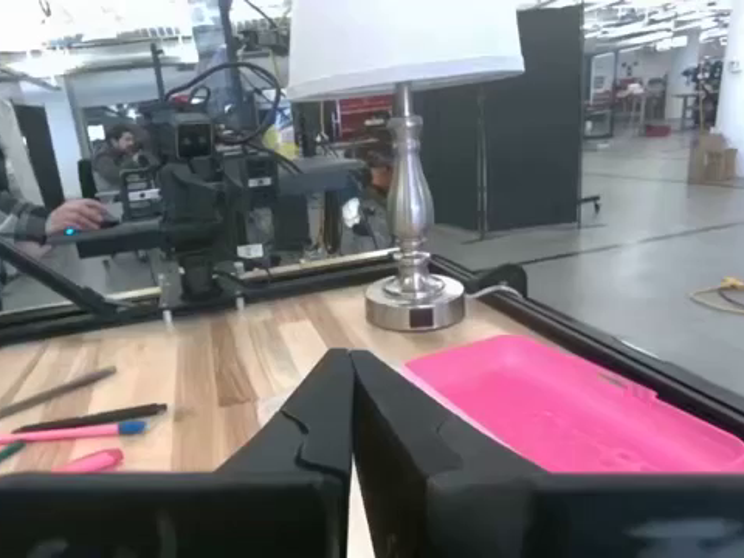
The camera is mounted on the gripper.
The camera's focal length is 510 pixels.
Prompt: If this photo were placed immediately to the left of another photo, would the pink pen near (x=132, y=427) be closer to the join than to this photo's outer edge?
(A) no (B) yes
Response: A

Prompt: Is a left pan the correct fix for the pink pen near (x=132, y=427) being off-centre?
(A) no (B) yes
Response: B

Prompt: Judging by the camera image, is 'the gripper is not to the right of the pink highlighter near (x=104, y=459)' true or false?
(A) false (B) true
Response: A

